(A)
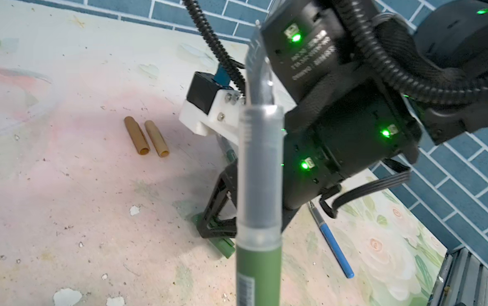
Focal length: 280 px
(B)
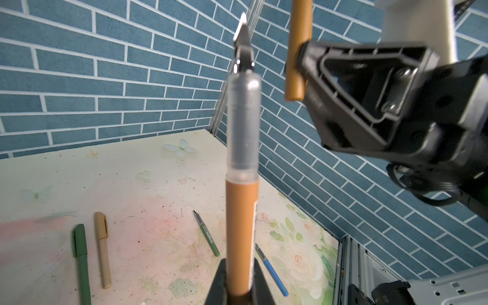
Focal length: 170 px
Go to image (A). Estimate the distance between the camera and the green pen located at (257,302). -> 6.3 centimetres
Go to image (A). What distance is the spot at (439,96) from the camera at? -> 13.8 centimetres
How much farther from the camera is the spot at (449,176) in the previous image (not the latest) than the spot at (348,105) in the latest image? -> 51.1 centimetres
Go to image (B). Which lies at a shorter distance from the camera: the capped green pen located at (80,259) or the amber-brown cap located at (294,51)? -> the amber-brown cap
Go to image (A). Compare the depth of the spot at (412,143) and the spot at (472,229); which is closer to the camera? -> the spot at (412,143)
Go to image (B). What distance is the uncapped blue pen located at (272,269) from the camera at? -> 41.3 centimetres
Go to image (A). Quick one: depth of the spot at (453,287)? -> 46.7 centimetres
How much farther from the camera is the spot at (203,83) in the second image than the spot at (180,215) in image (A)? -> 33.8 centimetres
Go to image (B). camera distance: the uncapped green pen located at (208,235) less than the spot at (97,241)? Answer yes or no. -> no
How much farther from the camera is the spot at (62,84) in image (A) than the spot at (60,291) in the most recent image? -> 13.7 centimetres
